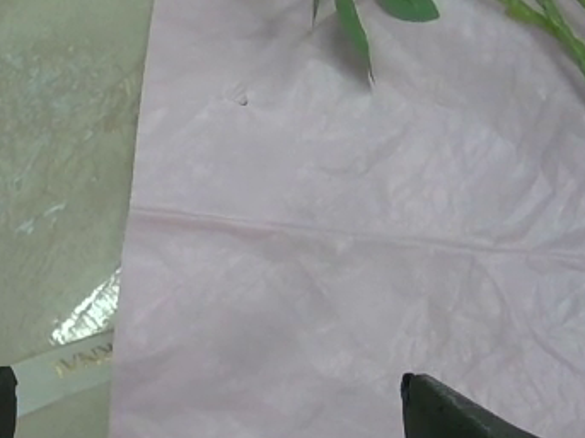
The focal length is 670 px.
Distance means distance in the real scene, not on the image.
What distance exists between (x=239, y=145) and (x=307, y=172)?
0.034 meters

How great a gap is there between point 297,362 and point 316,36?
151mm

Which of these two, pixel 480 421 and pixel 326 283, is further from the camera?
pixel 326 283

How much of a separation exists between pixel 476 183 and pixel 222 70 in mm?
128

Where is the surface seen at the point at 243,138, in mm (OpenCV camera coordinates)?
(-23, -37, 312)

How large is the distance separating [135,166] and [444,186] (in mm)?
144

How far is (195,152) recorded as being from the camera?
0.311 metres

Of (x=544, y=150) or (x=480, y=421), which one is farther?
(x=544, y=150)

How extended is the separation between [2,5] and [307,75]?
0.488 feet

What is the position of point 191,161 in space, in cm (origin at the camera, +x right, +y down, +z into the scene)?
(-4.7, -2.7, 31.1)

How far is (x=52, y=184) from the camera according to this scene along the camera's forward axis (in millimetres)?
313

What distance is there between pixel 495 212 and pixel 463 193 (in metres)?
0.017

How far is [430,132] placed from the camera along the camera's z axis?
31.5 cm

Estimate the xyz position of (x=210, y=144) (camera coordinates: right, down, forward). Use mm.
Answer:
(-39, -35, 312)

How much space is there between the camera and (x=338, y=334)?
1.021 feet

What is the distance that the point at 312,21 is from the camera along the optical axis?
312 millimetres

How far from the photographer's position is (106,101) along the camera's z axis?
0.314 metres

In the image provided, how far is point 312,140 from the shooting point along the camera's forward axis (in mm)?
313

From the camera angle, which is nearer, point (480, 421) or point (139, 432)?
point (480, 421)

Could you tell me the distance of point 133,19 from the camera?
0.314m

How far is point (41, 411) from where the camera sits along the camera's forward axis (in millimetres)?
310
